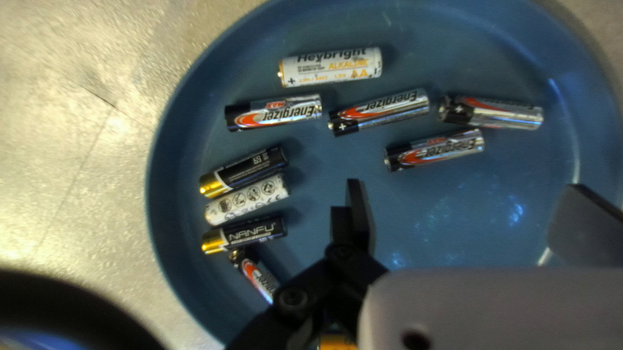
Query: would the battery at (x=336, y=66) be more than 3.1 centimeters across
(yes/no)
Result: No
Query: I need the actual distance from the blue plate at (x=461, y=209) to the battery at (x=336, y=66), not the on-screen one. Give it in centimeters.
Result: 12
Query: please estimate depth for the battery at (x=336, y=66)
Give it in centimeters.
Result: 16
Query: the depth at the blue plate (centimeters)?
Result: 21
